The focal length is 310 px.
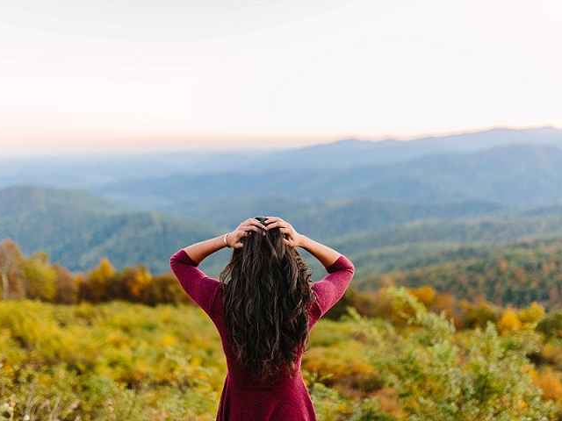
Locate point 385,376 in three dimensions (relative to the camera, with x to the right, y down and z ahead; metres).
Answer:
(1.45, 2.31, 4.36)

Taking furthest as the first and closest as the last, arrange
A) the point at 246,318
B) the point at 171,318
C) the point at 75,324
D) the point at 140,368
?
the point at 171,318, the point at 75,324, the point at 140,368, the point at 246,318

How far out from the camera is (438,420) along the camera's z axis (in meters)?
3.55

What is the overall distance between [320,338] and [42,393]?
9.54 metres

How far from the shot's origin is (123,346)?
7531mm

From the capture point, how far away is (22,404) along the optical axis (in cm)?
376

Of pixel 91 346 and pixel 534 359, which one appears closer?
pixel 91 346

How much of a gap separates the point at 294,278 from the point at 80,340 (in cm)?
703

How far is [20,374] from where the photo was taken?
465cm

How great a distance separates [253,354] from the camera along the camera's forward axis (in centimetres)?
178

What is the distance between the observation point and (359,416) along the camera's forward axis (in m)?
4.11

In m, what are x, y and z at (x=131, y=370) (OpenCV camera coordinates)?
(-2.99, 3.21, 6.19)

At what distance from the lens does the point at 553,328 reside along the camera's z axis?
12824mm

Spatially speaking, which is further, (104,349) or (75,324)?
(75,324)

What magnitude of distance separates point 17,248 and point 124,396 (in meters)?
23.4

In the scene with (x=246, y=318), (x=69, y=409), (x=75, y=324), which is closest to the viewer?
(x=246, y=318)

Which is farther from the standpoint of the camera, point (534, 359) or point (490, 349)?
point (534, 359)

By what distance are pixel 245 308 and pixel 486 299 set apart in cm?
5718

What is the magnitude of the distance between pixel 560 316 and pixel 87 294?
2773 cm

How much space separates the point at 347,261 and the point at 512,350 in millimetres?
3562

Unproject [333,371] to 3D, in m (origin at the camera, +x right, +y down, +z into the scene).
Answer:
(1.16, 3.61, 7.01)

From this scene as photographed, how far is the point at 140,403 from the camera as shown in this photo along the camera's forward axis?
414 centimetres

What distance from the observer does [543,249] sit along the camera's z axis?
59667 mm
